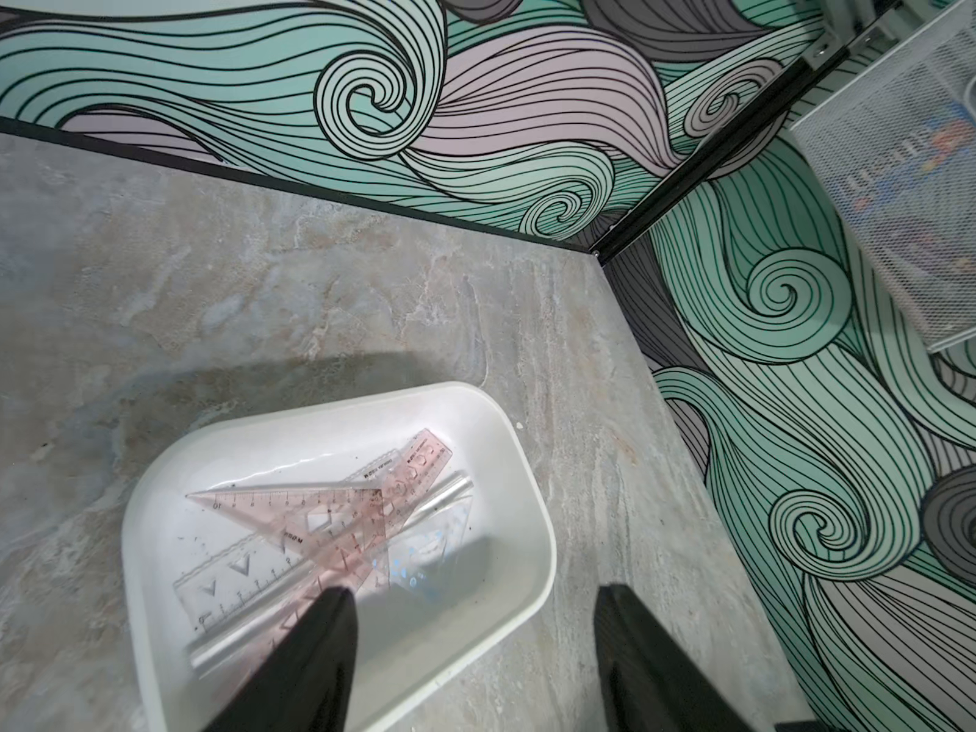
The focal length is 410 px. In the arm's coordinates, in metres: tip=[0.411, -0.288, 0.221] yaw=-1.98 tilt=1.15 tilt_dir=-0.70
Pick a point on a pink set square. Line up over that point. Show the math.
Pink set square: at (303, 507)
Spot straight below the gripper: (282, 646)
Gap right in the image ≈ -0.006 m, after correcting for the viewing angle (in raw pixels, the point is right of the landing spot)
Gap up in the image ≈ 0.076 m
Image right, in the arm's axes = (cos(yaw), sin(yaw)) = (cos(-1.98), sin(-1.98)) = (-0.398, -0.917)
Image up, in the arm's axes = (-sin(yaw), cos(yaw)) = (0.917, -0.398)
Move = gap right * image right + gap up * image up = -0.006 * (-0.398, -0.917) + 0.076 * (0.917, -0.398) = (0.072, -0.025) m
Target = tip + move = (0.411, -0.288) + (0.072, -0.025) = (0.483, -0.313) m
Distance to move = sqrt(0.072^2 + (-0.025)^2) = 0.076 m
Lined up already (within 0.02 m)? 0.076 >= 0.02, so no
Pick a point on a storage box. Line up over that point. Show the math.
Storage box: at (303, 419)
Spot straight below the gripper: (282, 646)
Gap right in the image ≈ -0.027 m, after correcting for the viewing angle (in raw pixels, the point is right of the landing spot)
Gap up in the image ≈ 0.107 m
Image right, in the arm's axes = (cos(yaw), sin(yaw)) = (cos(-1.98), sin(-1.98)) = (-0.398, -0.917)
Image up, in the arm's axes = (-sin(yaw), cos(yaw)) = (0.917, -0.398)
Move = gap right * image right + gap up * image up = -0.027 * (-0.398, -0.917) + 0.107 * (0.917, -0.398) = (0.109, -0.018) m
Target = tip + move = (0.411, -0.288) + (0.109, -0.018) = (0.520, -0.306) m
Distance to move = sqrt(0.109^2 + (-0.018)^2) = 0.110 m
Lined up already (within 0.02 m)? 0.110 >= 0.02, so no
